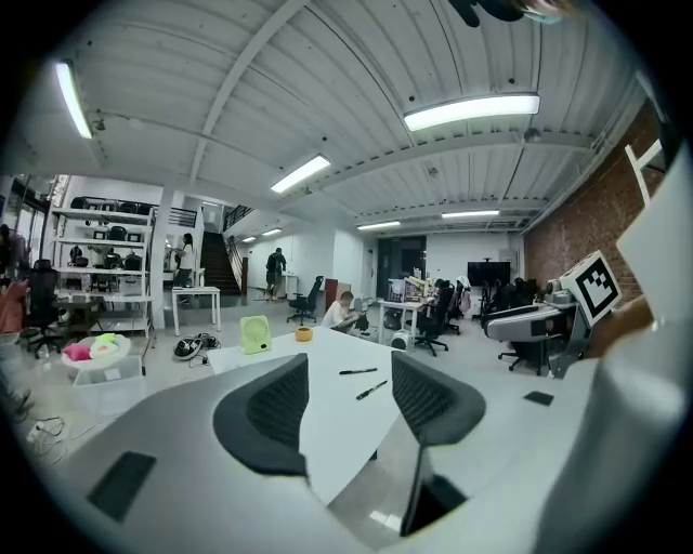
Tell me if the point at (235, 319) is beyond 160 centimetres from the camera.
yes
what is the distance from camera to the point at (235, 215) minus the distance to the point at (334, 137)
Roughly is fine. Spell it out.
two hundred ninety-one centimetres
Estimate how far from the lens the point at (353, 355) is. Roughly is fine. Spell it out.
sixty-nine centimetres
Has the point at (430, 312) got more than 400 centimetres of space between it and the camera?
no
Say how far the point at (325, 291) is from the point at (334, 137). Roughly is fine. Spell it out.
three hundred twenty-nine centimetres
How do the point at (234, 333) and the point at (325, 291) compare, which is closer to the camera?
the point at (234, 333)
